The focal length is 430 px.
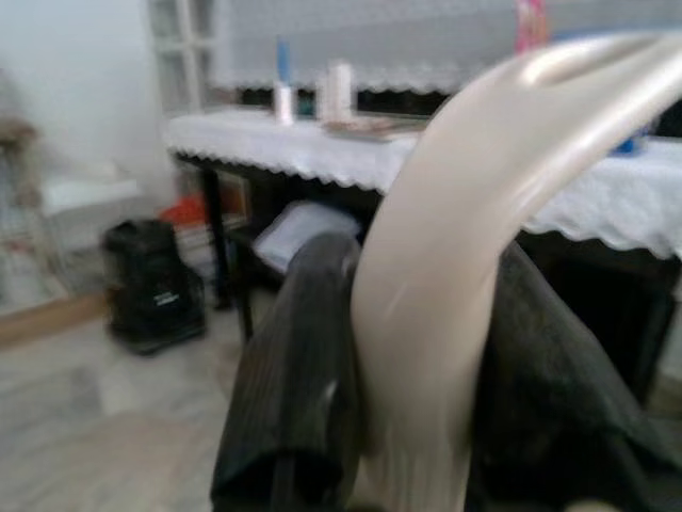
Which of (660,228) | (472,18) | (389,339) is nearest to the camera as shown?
(389,339)

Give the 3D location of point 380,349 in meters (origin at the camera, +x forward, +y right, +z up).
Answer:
(0.062, 0.006, -0.014)

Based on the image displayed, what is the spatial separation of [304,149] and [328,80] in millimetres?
198

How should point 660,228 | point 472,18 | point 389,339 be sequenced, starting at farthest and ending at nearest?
point 472,18, point 660,228, point 389,339

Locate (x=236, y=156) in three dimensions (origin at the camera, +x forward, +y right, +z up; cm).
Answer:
(125.9, -30.8, 27.5)

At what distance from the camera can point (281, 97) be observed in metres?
1.129

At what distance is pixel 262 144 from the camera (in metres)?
1.165

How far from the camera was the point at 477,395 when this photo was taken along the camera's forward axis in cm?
6.3

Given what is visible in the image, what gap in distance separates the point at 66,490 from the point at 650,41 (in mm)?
1215

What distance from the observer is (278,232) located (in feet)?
3.382

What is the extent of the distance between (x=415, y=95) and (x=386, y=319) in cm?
113.3

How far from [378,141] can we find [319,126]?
248mm

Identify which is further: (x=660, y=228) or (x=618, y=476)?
(x=660, y=228)

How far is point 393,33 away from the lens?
1.060m

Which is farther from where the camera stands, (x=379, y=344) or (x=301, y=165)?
(x=301, y=165)

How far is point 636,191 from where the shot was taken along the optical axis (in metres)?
0.630

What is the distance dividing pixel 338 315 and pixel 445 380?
0.059 feet

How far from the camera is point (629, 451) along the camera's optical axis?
0.221 feet

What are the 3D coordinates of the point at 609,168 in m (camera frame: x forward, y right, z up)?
(0.646, 0.403, 0.124)

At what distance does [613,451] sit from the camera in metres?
0.068

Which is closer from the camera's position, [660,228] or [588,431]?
[588,431]

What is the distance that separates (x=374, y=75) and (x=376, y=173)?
1.253 ft

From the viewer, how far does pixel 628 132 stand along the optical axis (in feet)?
0.247
